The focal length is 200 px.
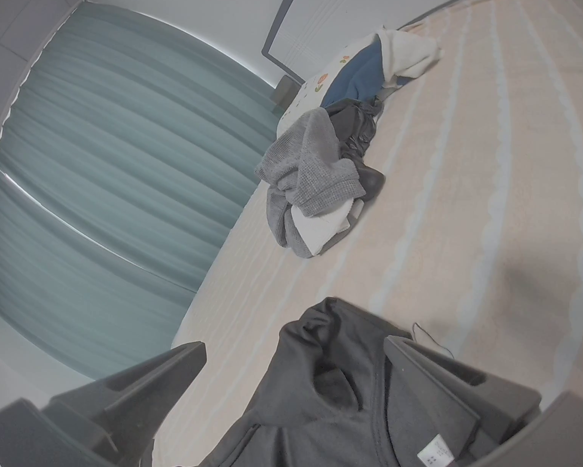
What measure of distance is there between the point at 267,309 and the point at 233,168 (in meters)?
1.286

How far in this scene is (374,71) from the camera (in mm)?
308

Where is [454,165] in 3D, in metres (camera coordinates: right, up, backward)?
(0.171, 0.074, -0.165)

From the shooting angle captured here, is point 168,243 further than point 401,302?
Yes

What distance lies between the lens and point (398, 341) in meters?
0.082

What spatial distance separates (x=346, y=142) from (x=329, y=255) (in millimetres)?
201

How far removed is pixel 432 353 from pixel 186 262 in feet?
5.269

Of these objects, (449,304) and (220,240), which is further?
(220,240)

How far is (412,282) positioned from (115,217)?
171.6 centimetres

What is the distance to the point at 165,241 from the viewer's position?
1312mm

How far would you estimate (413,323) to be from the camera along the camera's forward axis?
5.22 inches

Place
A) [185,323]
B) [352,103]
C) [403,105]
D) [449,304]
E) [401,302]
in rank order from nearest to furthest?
[449,304] → [401,302] → [403,105] → [352,103] → [185,323]

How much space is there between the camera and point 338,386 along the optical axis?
140 mm

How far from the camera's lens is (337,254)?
0.254m

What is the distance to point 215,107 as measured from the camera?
125.0 centimetres

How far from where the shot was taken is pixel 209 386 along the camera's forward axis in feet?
1.164

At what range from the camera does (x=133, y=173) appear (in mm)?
1133

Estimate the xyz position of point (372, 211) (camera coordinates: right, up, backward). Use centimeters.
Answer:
(10.4, 2.9, -24.1)

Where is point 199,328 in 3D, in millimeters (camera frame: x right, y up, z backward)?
(-361, -366, -674)

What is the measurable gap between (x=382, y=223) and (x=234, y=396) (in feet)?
1.161

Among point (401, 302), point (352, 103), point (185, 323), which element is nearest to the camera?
point (401, 302)

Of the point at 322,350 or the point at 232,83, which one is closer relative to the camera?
the point at 322,350

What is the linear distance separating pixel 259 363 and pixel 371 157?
372 millimetres
